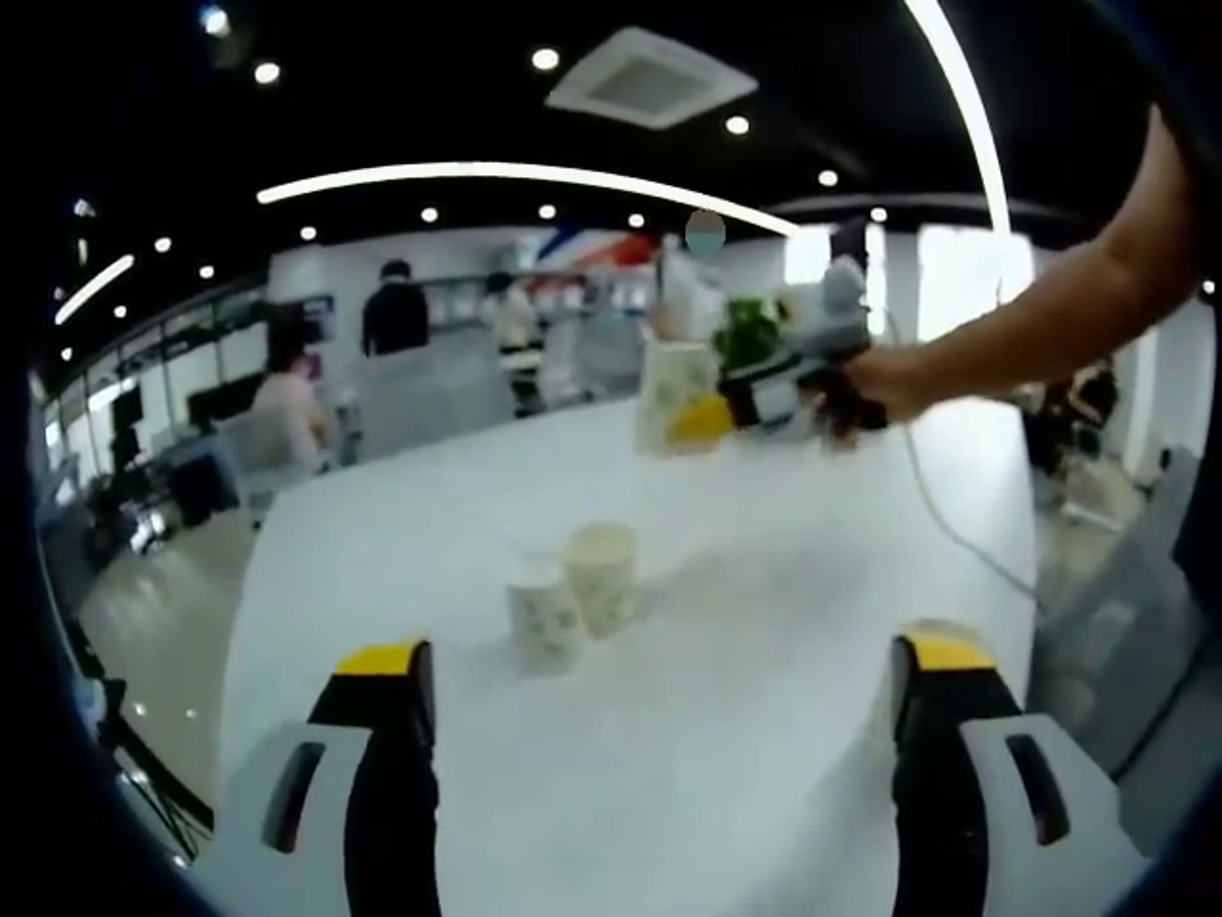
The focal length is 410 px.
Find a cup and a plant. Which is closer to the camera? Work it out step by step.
Cup: at (600, 554), depth ~ 33.1 cm
Plant: at (749, 339), depth ~ 77.8 cm
Depths: 33.1 < 77.8
Closer: cup
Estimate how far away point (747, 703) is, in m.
0.268
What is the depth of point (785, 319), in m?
0.308
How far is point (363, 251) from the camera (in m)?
3.326
